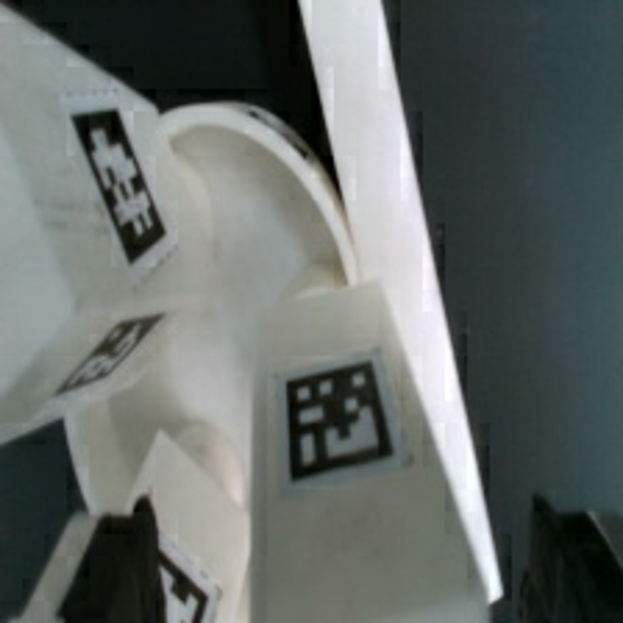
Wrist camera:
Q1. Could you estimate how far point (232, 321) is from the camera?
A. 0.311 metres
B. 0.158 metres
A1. B

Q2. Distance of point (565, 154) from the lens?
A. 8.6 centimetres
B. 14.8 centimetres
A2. B

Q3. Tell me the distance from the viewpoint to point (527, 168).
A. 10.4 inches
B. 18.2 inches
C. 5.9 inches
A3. C

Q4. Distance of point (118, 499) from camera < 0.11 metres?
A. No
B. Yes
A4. A

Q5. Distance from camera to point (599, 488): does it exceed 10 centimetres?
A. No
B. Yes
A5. B

